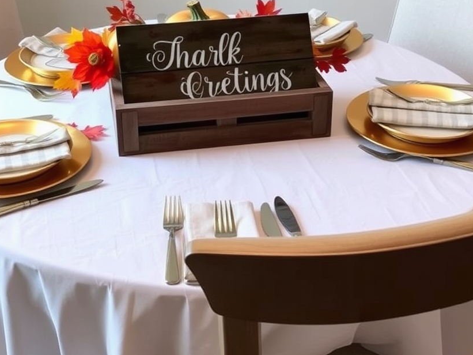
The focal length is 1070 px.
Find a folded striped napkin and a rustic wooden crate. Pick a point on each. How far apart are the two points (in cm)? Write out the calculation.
Folded striped napkin: at (7, 155), depth ~ 200.2 cm
Rustic wooden crate: at (220, 120), depth ~ 211.1 cm
Offset in the image plane ~ 40.6 cm
Depth offset = 211.1 - 200.2 = 10.9 cm
Straight-line distance = sqrt(offset in the image plane**2 + depth offset**2) = sqrt(40.6**2 + 10.9**2) = 42.0 cm
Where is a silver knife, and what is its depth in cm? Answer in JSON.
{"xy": [30, 201], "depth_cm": 194.6}
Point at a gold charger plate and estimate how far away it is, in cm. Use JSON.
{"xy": [7, 134], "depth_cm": 213.5}
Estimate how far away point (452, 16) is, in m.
2.779
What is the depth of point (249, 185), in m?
1.999
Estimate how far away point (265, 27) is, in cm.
209.2
